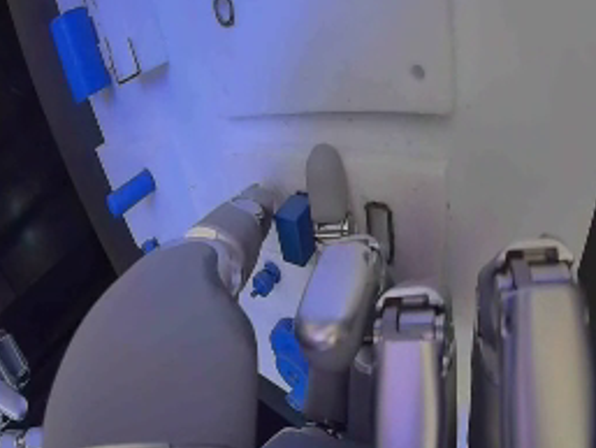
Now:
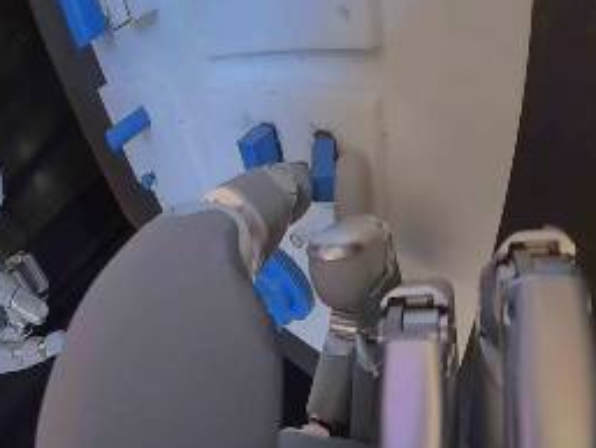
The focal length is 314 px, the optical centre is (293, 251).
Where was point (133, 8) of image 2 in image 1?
[143, 59]
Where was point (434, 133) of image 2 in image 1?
[505, 205]
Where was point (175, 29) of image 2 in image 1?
[191, 84]
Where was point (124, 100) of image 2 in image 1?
[125, 162]
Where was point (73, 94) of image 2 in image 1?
[67, 153]
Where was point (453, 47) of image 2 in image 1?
[531, 113]
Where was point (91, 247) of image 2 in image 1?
[83, 309]
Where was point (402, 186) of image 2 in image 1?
[463, 262]
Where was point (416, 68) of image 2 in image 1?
[489, 135]
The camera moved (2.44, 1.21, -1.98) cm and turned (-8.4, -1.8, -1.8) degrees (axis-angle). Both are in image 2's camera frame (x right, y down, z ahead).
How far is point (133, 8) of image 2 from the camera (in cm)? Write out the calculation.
Same point in image 1: (143, 59)
Lens distortion: too large to triangulate
Depth by eye ≈ 16.0 cm
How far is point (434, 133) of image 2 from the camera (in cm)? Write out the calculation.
Same point in image 1: (505, 205)
Lens distortion: too large to triangulate
Depth by eye ≈ 11.1 cm
